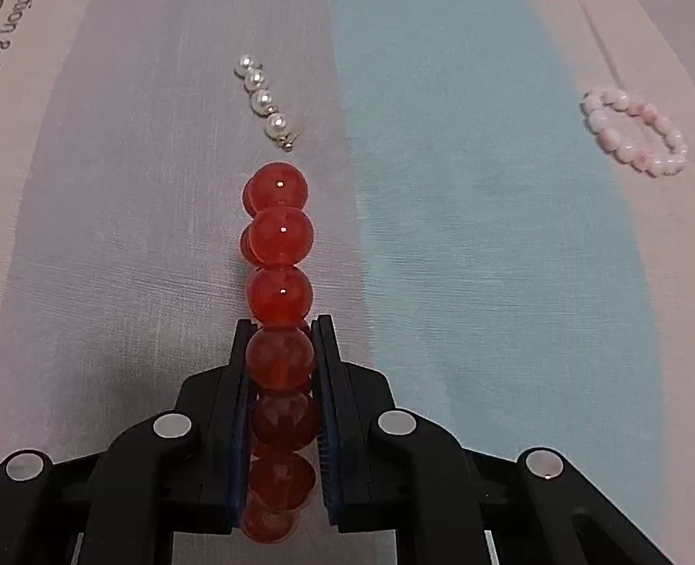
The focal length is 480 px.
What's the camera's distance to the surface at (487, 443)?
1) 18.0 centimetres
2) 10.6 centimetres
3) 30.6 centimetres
1) 18.0 centimetres
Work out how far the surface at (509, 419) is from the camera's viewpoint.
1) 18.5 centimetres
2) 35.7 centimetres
1) 18.5 centimetres
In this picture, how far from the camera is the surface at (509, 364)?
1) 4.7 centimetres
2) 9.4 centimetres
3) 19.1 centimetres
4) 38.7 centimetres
3) 19.1 centimetres
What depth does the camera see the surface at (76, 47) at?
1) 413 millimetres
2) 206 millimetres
2) 206 millimetres
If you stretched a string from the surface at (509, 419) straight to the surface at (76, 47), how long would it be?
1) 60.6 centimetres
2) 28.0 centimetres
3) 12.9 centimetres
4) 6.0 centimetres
2) 28.0 centimetres
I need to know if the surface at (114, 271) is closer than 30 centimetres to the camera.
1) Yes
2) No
1) Yes
